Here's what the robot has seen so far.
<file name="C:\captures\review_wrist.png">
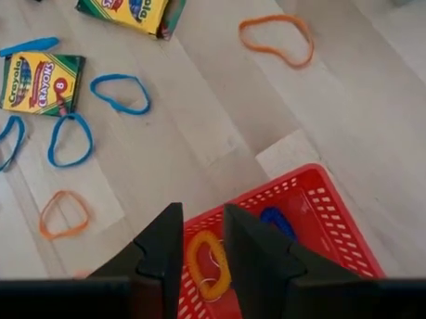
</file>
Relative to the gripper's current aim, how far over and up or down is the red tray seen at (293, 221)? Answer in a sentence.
Move 9 cm to the right and 8 cm down to align with the red tray seen at (293, 221).
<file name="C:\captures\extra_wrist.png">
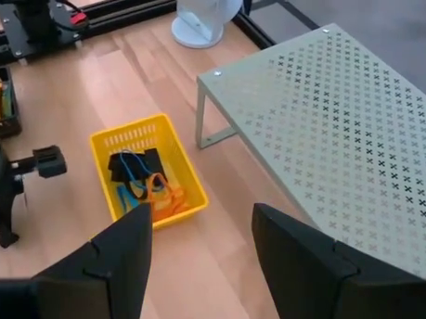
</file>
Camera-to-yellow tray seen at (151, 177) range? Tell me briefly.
Somewhere near 41 cm.
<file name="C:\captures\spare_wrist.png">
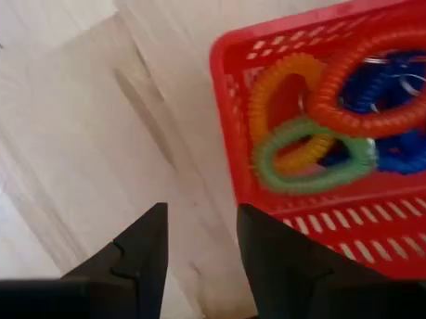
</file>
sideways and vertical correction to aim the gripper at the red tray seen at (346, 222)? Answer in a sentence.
8 cm to the right and 3 cm down should do it.
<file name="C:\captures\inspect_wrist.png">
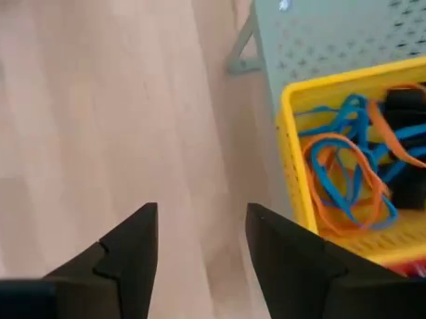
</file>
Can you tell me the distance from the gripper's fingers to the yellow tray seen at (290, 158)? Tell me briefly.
The yellow tray seen at (290, 158) is 11 cm away.
